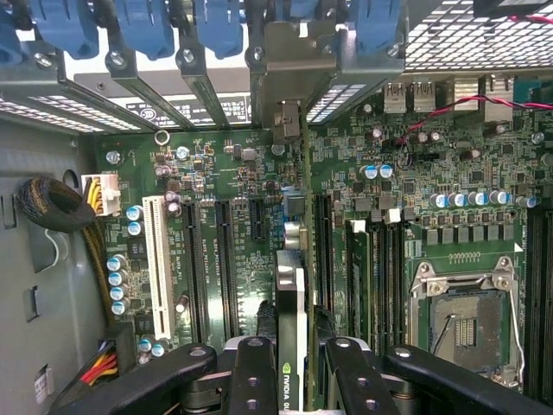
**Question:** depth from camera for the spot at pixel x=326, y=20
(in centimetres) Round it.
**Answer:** Approx. 10 centimetres.

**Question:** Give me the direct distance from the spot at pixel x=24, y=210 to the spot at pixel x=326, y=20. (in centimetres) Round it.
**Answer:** Approx. 14 centimetres.

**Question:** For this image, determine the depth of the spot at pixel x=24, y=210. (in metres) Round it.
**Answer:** Approx. 0.14 metres.

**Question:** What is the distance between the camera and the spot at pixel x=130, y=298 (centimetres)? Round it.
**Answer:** Approx. 21 centimetres.

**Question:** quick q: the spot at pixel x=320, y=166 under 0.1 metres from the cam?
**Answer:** Nope.

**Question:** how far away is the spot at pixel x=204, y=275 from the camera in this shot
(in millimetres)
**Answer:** Approx. 214 millimetres.

